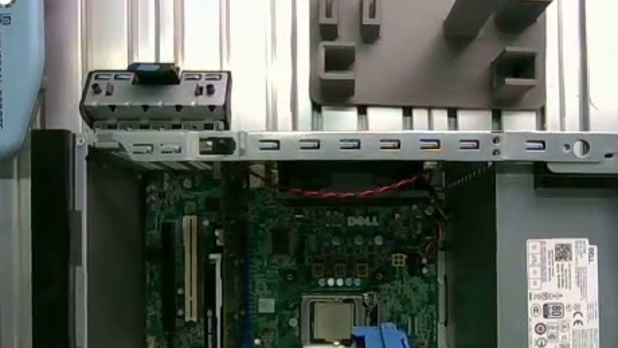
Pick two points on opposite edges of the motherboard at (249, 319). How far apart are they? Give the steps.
True span ≈ 24.1 cm
Endpoints: (147, 321), (437, 318)
Span in the image = √((437 - 147)² + (321 - 318)²) = 290 px
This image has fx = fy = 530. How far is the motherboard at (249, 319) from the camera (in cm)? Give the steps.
Depth = focal length · true span / span in the image = 530 · 24.1 / 290 = 44.0 cm
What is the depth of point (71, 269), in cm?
28.8
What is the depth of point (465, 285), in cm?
38.8
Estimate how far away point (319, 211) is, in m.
0.445
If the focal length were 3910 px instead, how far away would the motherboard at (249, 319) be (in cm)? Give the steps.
Depth = focal length · true span / span in the image = 3910 · 24.1 / 290 = 324.9 cm
